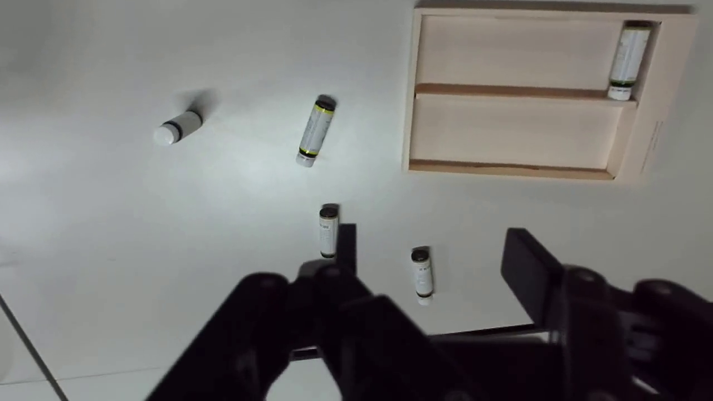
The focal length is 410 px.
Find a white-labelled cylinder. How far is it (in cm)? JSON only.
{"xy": [629, 58], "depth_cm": 43.0}
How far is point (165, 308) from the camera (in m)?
0.610
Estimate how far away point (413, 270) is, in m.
0.575
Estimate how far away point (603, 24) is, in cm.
43.4
